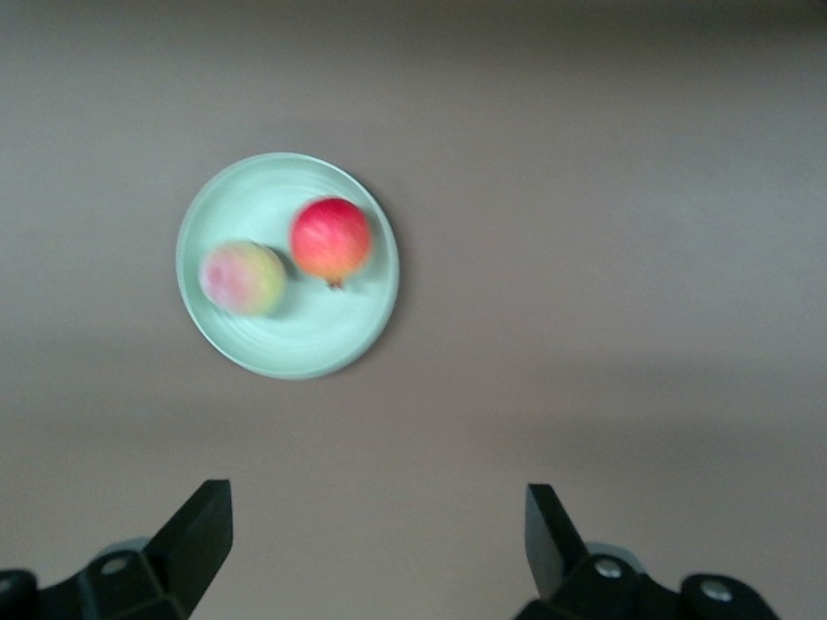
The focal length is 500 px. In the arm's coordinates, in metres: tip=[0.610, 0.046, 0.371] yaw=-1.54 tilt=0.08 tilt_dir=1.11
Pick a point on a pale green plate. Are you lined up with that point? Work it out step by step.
Pale green plate: pixel (304, 330)
Spot straight below the gripper: (429, 342)
Offset right in the image ~ -0.134 m
Offset up in the image ~ 0.014 m
Image right, in the arm's axes = (cos(yaw), sin(yaw)) = (cos(-1.54), sin(-1.54)) = (0.031, -1.000)
Image up, in the arm's axes = (-sin(yaw), cos(yaw)) = (1.000, 0.031)
Move = offset right * image right + offset up * image up = -0.134 * (0.031, -1.000) + 0.014 * (1.000, 0.031) = (0.010, 0.134) m
New position = tip + move = (0.610, 0.046) + (0.010, 0.134) = (0.620, 0.180) m
Length of the move = sqrt(0.010**2 + 0.134**2) = 0.134 m
Lined up (within 0.02 m)? 0.134 >= 0.02, so no
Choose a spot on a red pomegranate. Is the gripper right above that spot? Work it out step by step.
Red pomegranate: pixel (330, 239)
Spot straight below the gripper: (429, 342)
Offset right in the image ~ -0.087 m
Offset up in the image ~ 0.104 m
Image right, in the arm's axes = (cos(yaw), sin(yaw)) = (cos(-1.54), sin(-1.54)) = (0.031, -1.000)
Image up, in the arm's axes = (-sin(yaw), cos(yaw)) = (1.000, 0.031)
Move = offset right * image right + offset up * image up = -0.087 * (0.031, -1.000) + 0.104 * (1.000, 0.031) = (0.101, 0.090) m
New position = tip + move = (0.610, 0.046) + (0.101, 0.090) = (0.711, 0.136) m
Length of the move = sqrt(0.101**2 + 0.090**2) = 0.135 m
Lined up (within 0.02 m)? 0.135 >= 0.02, so no
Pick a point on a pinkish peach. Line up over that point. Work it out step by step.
Pinkish peach: pixel (242, 279)
Spot straight below the gripper: (429, 342)
Offset right in the image ~ -0.178 m
Offset up in the image ~ 0.069 m
Image right, in the arm's axes = (cos(yaw), sin(yaw)) = (cos(-1.54), sin(-1.54)) = (0.031, -1.000)
Image up, in the arm's axes = (-sin(yaw), cos(yaw)) = (1.000, 0.031)
Move = offset right * image right + offset up * image up = -0.178 * (0.031, -1.000) + 0.069 * (1.000, 0.031) = (0.063, 0.180) m
New position = tip + move = (0.610, 0.046) + (0.063, 0.180) = (0.673, 0.226) m
Length of the move = sqrt(0.063**2 + 0.180**2) = 0.191 m
Already lined up (within 0.02 m)? 0.191 >= 0.02, so no
